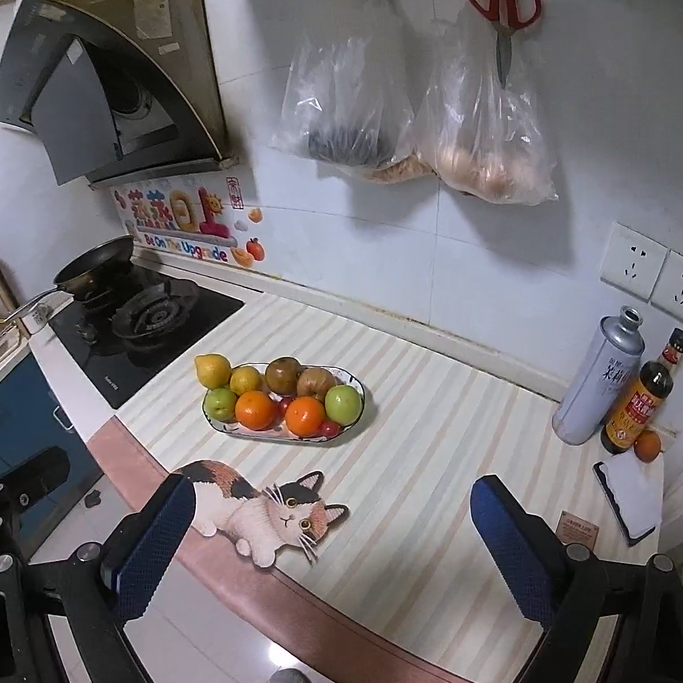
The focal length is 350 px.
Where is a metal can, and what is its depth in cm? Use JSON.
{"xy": [618, 346], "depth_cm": 34.4}
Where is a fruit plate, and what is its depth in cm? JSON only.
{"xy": [275, 433], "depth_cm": 55.1}
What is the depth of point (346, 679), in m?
0.30
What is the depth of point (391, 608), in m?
0.36
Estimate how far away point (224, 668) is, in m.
0.84
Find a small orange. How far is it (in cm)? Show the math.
Location: (256, 409)
Edge pixels: (240, 396), (269, 424)
Size in the image = √((269 - 240)² + (424 - 396)²) = 40 px
True size ≈ 6.4 cm
Distance from the camera = focal length · true size / size in the image = 350 · 6.4 / 40 = 56.0 cm
